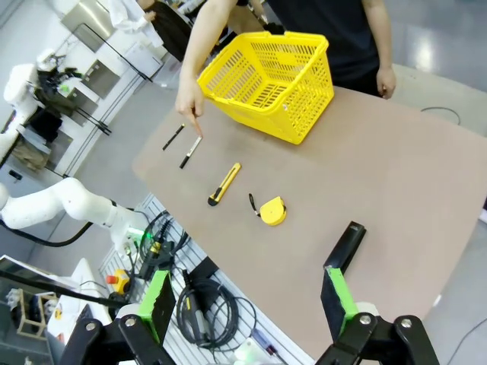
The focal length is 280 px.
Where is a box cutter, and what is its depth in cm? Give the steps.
Location: (224, 185)
Opposite edges: (209, 205), (241, 164)
Apparent span = sqrt((241 - 209)**2 + (205 - 164)**2) = 52 px
Real span ~ 14.4 cm
Distance = focal length * real span / apparent span = 280 * 14.4 / 52 = 77.5 cm
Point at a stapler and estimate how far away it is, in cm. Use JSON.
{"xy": [346, 245], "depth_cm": 49.7}
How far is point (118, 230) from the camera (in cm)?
103.1
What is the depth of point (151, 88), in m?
3.709
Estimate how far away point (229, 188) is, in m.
0.779
